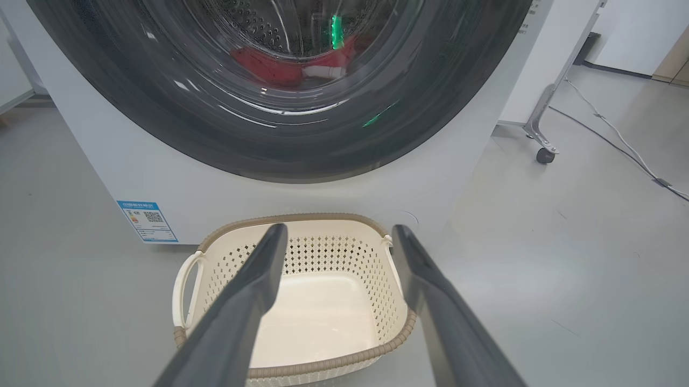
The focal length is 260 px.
Distance of point <184, 143> from camera < 7 inches? Format: JSON Answer: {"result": false}
Which is further off, the clothes at <268, 67> or the washing machine door at <161, 129>? Format: JSON Answer: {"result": "clothes"}
quick q: point <215, 136> under 30 inches from the cam? Format: JSON Answer: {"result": true}
Along the viewing direction, how far away is point <312, 244>? [inches] Format: JSON Answer: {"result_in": 18.4}
Compared with point <340, 246>, is point <616, 171> farther from the camera? Format: JSON Answer: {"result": true}
How far away does point <551, 174> sit from the point where this was shot? [inches] Format: JSON Answer: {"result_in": 34.9}
the depth at point <594, 196>? [inches] Format: JSON Answer: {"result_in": 32.1}
Could you tell me how far apart the clothes at <268, 67> and the washing machine door at <161, 129> really are? [inches] Format: JSON Answer: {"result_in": 6.3}
